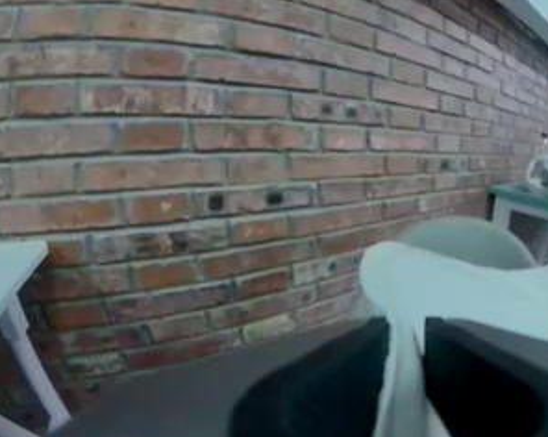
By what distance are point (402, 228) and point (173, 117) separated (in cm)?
59.1

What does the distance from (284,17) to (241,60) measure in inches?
4.65

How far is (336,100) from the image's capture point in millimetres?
546

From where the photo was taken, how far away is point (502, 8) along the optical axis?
1.946ft

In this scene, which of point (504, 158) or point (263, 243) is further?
point (504, 158)

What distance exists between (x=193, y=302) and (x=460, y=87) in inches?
34.53

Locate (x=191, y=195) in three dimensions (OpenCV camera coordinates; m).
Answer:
(-0.145, -0.038, 0.522)

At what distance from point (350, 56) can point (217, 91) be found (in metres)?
0.285

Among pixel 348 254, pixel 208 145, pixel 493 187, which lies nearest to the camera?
pixel 208 145

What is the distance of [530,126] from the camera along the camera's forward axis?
81.5cm

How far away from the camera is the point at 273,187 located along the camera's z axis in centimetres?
56.1

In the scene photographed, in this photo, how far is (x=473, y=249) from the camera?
0.362 metres

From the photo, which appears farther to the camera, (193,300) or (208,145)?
(193,300)

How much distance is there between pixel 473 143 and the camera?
28.04 inches

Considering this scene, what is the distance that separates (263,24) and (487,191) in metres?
0.908

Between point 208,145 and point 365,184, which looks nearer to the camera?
point 208,145

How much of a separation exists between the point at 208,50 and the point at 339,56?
0.260 meters

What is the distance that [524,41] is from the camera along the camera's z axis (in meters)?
0.672

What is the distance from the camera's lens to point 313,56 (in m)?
0.505

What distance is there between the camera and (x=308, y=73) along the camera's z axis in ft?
1.686

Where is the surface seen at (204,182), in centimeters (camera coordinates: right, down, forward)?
(-12.3, -6.1, 52.3)

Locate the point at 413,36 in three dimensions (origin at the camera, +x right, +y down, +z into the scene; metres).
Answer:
(0.312, -0.462, 0.546)

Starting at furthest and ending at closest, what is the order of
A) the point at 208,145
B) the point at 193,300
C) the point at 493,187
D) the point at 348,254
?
1. the point at 493,187
2. the point at 348,254
3. the point at 193,300
4. the point at 208,145
